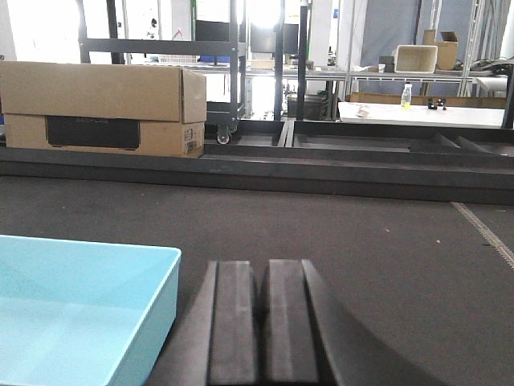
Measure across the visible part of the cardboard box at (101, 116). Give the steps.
Physical size ≈ 21.3 cm
Edge pixels: (100, 151), (104, 65)
Size in pixels = √((104 - 100)² + (151 - 65)²) = 86 px
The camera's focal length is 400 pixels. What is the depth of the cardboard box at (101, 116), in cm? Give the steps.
Distance = focal length · physical size / size in pixels = 400 · 21.3 / 86 = 99.1 cm
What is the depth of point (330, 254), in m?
0.716
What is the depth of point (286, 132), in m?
1.707
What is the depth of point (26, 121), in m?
1.019
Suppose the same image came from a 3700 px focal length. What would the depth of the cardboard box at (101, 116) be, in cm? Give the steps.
Distance = focal length · physical size / size in pixels = 3700 · 21.3 / 86 = 916.4 cm
